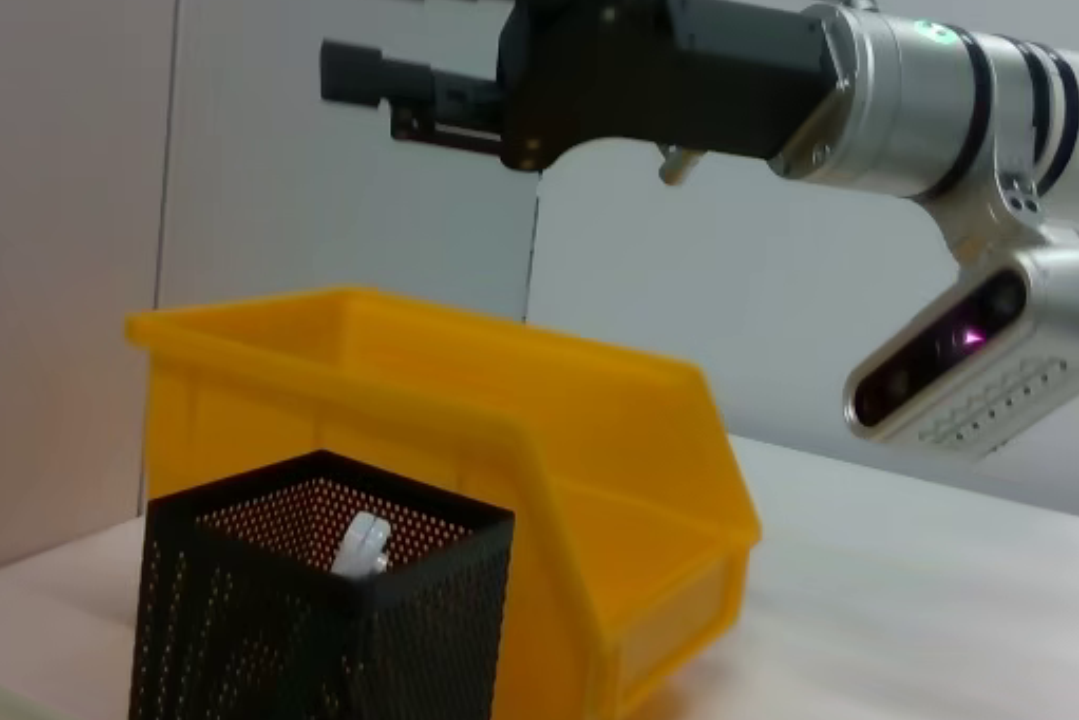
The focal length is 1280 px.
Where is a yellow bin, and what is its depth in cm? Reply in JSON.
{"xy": [600, 442], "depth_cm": 54.5}
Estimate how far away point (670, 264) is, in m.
0.94
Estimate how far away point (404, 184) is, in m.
0.80
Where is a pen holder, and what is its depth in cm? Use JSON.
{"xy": [267, 647], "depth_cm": 31.6}
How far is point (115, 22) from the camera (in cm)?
56.8
